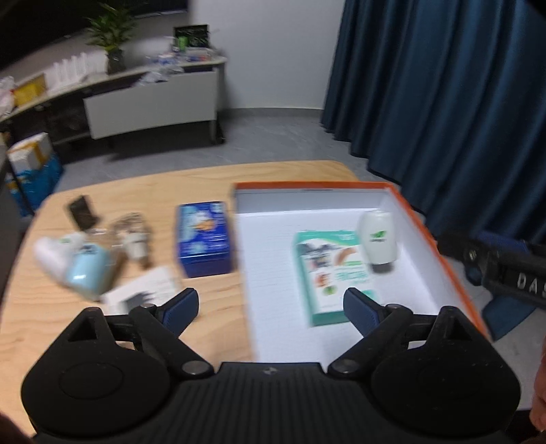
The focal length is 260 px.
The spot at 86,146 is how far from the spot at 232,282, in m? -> 1.707 metres.
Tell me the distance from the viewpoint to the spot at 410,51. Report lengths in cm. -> 77.2 centimetres.
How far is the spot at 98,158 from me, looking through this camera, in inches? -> 47.1 inches.
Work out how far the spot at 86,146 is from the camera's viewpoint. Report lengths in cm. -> 128.5 centimetres.
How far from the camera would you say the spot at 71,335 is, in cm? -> 6.2 centimetres.
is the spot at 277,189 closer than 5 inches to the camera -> Nope.
